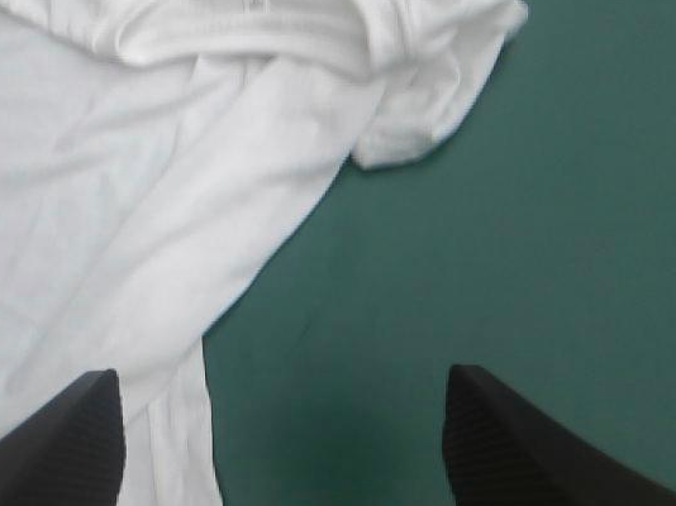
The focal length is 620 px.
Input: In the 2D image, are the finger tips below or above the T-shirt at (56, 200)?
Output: below
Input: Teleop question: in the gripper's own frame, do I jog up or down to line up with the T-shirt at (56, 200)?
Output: down
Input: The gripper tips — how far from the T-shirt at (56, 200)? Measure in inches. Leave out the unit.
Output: 11.8
